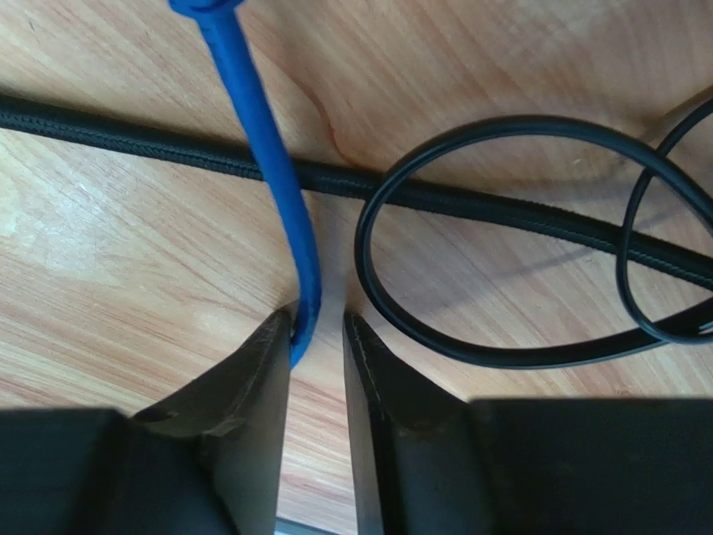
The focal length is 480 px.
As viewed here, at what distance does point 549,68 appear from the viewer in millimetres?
87

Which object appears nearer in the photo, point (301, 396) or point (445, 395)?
point (445, 395)

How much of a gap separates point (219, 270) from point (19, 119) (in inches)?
2.31

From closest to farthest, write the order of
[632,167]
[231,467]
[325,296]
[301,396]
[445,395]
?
[231,467] < [445,395] < [632,167] < [325,296] < [301,396]

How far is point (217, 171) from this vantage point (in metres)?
0.101

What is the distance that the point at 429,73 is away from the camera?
88mm

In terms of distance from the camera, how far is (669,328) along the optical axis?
0.118 m

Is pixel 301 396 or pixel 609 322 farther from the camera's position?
pixel 301 396

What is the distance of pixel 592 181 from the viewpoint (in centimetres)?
10.7

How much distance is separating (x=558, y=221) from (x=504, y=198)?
0.013m

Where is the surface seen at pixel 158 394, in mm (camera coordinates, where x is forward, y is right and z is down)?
(191, -82, 53)

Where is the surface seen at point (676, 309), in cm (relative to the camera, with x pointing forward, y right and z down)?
(13.9, 8.8, 1.2)

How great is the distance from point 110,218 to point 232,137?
0.043 m

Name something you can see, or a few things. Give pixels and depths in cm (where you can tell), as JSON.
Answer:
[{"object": "thicker braided cable", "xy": [72, 125]}, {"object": "blue cable", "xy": [268, 146]}, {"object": "desk", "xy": [17, 246], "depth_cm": 12.3}]

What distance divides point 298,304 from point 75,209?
6.2cm

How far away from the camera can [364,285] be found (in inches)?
4.77

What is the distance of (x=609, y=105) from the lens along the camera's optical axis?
93 millimetres

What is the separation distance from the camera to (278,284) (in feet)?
0.443
